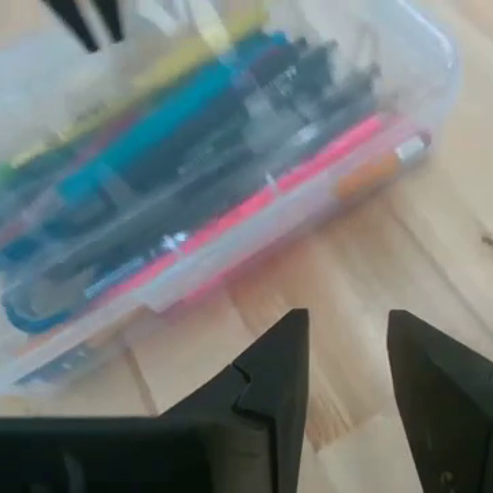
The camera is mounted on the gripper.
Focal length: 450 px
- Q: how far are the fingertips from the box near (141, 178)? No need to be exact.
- 13 centimeters.
